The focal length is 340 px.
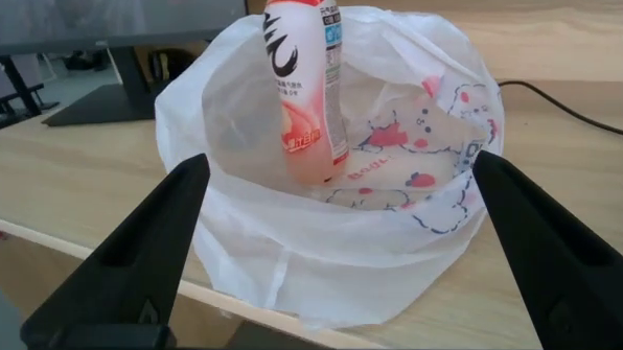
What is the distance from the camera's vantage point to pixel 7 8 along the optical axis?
58.4 cm

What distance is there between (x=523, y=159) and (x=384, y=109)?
16.2 cm

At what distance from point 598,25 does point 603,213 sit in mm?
341

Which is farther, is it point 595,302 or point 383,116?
point 383,116

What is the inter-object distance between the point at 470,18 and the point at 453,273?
433mm

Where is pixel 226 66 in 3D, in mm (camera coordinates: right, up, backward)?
(-67, 86, -272)

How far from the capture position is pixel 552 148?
357 mm

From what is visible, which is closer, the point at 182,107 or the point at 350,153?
the point at 182,107

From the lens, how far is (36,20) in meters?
0.58

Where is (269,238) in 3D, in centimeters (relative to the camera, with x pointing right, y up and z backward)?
(-2.8, -4.2, -22.6)

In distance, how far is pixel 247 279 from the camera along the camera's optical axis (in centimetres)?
21.6

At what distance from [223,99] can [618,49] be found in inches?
21.23

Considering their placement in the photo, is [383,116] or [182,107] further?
[383,116]

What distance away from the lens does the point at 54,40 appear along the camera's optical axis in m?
0.58

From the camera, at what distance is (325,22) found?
0.874 ft

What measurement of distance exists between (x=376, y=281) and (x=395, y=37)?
27.3 centimetres

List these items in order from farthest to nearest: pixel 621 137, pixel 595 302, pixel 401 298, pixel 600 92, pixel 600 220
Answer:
pixel 600 92 > pixel 621 137 > pixel 600 220 > pixel 401 298 > pixel 595 302

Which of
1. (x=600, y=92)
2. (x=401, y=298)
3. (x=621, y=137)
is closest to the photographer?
(x=401, y=298)

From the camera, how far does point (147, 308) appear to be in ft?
0.26

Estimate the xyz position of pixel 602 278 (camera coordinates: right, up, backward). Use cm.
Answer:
(6.1, -2.2, -6.9)

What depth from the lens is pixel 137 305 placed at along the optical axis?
73 mm

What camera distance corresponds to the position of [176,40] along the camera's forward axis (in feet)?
1.81
